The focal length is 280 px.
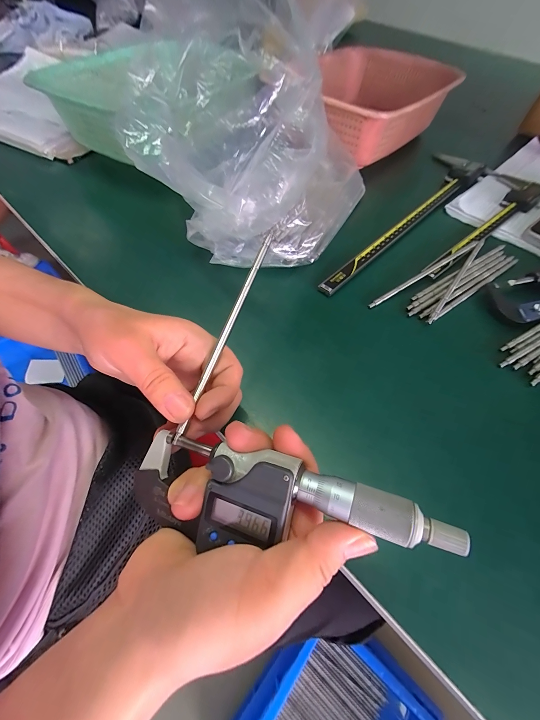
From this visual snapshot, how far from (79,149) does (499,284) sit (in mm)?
578

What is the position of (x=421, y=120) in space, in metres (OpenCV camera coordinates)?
(0.219, -0.347, 0.408)

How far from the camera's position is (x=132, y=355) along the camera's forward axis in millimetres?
158

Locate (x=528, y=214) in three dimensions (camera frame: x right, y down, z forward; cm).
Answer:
(33.0, -18.7, 36.0)

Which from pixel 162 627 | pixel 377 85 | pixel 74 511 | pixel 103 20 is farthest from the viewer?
pixel 103 20

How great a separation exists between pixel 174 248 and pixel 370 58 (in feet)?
1.611

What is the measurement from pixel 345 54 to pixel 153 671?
0.759m

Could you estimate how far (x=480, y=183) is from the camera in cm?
39.7

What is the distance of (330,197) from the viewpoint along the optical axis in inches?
11.68

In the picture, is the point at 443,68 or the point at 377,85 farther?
the point at 377,85

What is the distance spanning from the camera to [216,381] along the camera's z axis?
17.4 cm

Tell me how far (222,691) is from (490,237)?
3.267 ft

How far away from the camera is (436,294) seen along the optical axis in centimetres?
28.7

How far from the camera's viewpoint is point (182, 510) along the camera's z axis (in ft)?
0.431

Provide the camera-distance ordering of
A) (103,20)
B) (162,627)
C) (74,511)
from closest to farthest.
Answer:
1. (162,627)
2. (74,511)
3. (103,20)

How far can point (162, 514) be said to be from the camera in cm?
15.6

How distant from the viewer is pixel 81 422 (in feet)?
0.956

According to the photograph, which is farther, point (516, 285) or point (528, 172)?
point (528, 172)

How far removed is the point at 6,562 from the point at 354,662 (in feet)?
2.149

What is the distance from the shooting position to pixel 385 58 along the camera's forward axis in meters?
0.453

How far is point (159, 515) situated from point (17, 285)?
205mm

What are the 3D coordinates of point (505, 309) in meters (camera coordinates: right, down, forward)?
(0.227, -0.048, 0.271)
